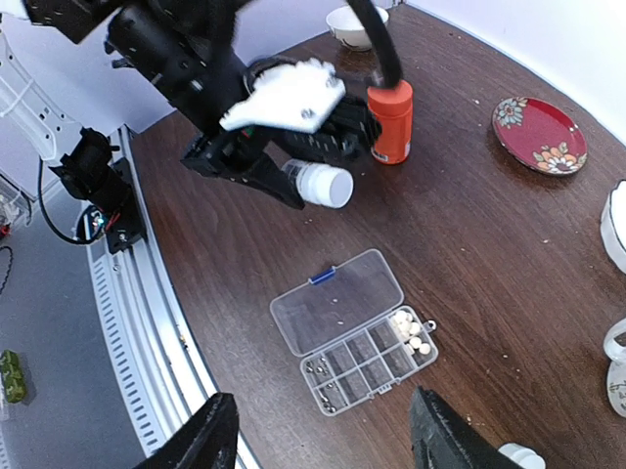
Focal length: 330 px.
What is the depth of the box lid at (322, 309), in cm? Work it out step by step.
Real span ~ 13.7 cm
Edges: (280, 332), (391, 273)
Apparent span = sqrt((391 - 280)**2 + (332 - 273)**2) = 126 px
Distance = focal length * real span / apparent span = 330 * 13.7 / 126 = 35.9 cm
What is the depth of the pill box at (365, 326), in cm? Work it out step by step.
Real span ~ 12.2 cm
Edges: (301, 358), (406, 306)
Apparent span = sqrt((406 - 301)**2 + (358 - 306)**2) = 117 px
Distance = focal length * real span / apparent span = 330 * 12.2 / 117 = 34.4 cm
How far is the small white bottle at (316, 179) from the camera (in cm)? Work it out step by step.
Real span ~ 3.2 cm
Edges: (311, 203), (321, 163)
Apparent span = sqrt((321 - 311)**2 + (203 - 163)**2) = 41 px
Distance = focal length * real span / apparent span = 330 * 3.2 / 41 = 25.8 cm
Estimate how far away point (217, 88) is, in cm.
19.3
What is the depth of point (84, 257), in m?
0.45
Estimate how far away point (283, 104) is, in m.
0.18
